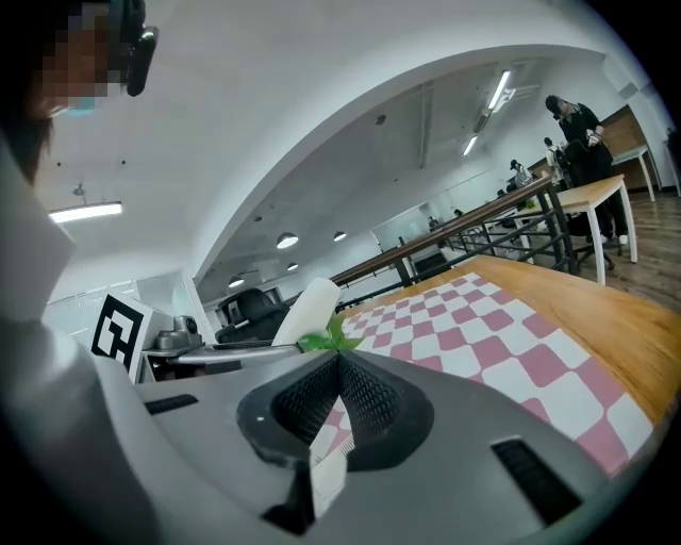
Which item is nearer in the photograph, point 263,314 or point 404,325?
point 404,325

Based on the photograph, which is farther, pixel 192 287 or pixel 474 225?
pixel 192 287

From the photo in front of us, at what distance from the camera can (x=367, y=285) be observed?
18.194 feet

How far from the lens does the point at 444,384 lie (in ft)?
0.179

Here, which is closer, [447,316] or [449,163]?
[447,316]

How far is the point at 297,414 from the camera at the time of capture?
0.061 metres

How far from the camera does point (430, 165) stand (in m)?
4.289

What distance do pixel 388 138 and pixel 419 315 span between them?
4258 millimetres

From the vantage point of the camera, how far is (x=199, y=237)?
2150 mm

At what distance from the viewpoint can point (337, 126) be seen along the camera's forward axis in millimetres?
1077

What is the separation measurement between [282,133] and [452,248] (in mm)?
4780

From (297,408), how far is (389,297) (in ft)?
2.959

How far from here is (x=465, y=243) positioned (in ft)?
9.614

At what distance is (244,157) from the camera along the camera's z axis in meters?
1.429

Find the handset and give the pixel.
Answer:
(309, 312)

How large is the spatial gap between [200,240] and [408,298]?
10.017ft

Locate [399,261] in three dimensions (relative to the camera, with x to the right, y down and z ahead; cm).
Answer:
(40.5, -6.6, 105.0)

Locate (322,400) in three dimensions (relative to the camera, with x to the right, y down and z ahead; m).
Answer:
(-0.010, 0.077, 0.080)
